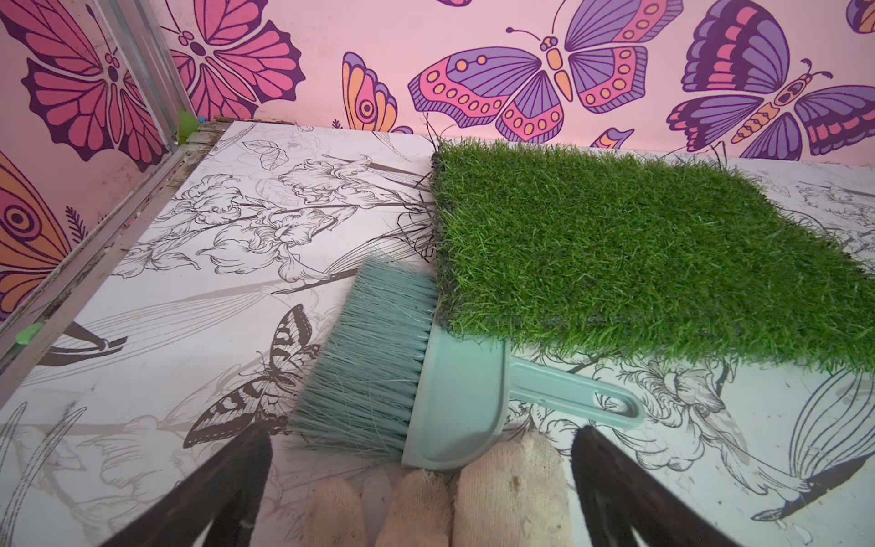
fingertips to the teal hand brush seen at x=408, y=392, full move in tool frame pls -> 8 millimeters left, 51 millimeters down, 65 millimeters forward
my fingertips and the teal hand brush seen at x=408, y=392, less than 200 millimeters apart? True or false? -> True
